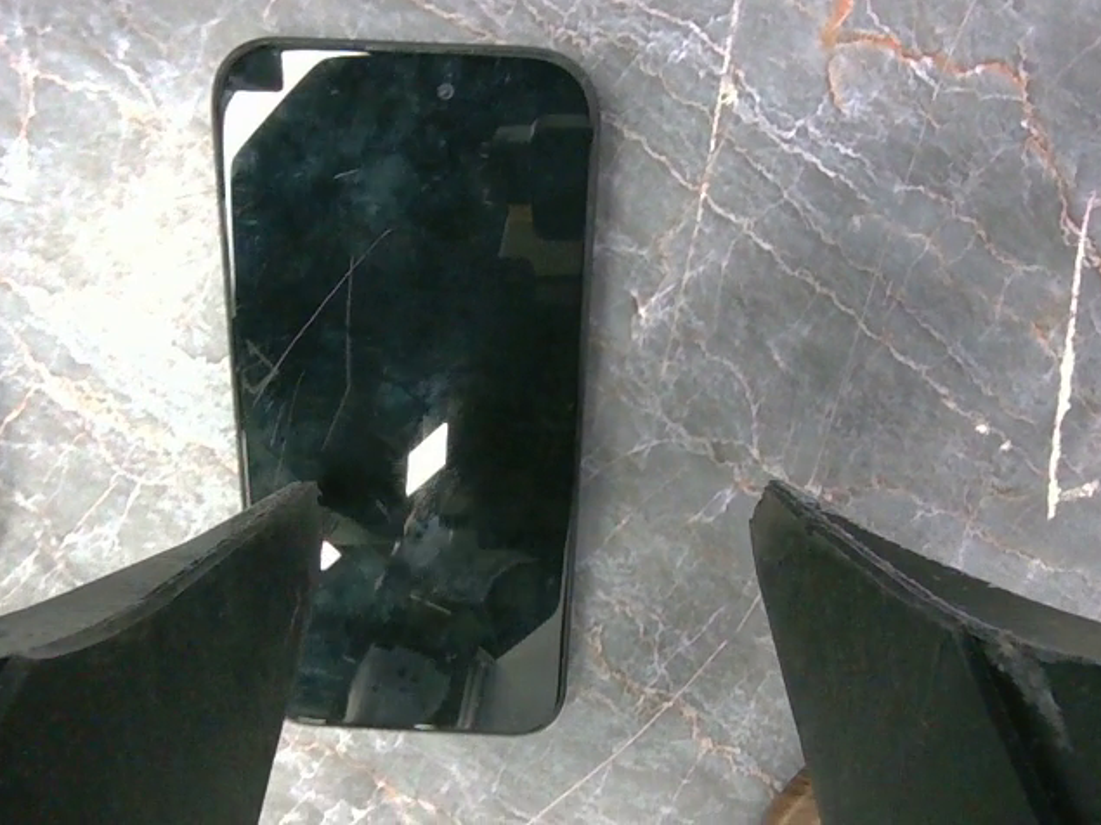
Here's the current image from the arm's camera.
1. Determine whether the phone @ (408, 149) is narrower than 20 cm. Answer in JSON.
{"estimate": true}
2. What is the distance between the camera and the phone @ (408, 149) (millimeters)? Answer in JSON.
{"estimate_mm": 140}
